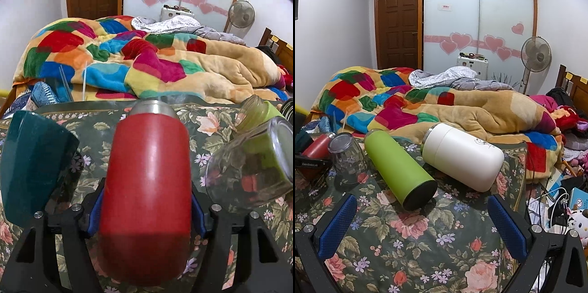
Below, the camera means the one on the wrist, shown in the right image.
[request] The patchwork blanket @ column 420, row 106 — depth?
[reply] Roughly 68.7 centimeters
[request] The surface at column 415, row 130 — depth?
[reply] Roughly 52.8 centimeters
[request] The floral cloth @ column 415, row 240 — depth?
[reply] Roughly 20.3 centimeters
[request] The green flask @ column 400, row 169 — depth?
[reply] Roughly 22.9 centimeters
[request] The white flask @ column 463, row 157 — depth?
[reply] Roughly 24.3 centimeters
